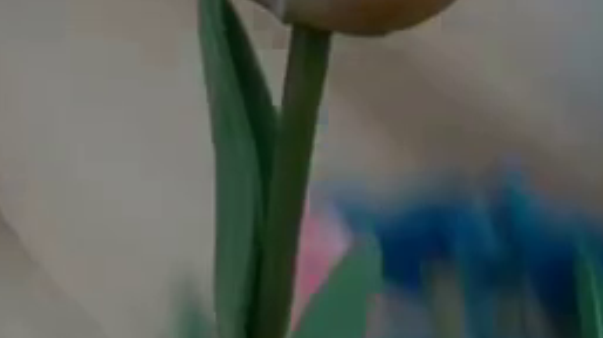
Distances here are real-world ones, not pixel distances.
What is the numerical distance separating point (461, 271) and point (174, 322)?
0.298 feet

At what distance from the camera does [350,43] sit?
273 mm

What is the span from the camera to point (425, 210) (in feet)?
0.778

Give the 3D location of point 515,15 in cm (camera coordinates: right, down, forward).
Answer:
(6.8, -4.9, 27.2)

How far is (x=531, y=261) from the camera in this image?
8.71 inches

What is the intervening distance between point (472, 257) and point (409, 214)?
2.4cm

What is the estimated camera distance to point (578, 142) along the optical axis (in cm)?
25.6

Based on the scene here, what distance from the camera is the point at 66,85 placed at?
27.4 centimetres

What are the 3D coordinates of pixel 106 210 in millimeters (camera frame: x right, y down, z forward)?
(-68, 14, 258)

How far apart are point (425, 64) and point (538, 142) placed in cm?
4.4

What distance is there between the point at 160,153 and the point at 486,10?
0.119 m

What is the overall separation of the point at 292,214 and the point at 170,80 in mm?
183

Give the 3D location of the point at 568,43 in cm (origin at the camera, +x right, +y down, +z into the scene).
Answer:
(8.4, -3.9, 26.7)

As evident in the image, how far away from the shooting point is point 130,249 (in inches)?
9.94

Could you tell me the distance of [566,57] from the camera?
266mm

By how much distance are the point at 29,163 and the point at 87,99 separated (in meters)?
0.031

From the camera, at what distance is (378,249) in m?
0.231

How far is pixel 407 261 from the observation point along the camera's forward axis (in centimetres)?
23.0
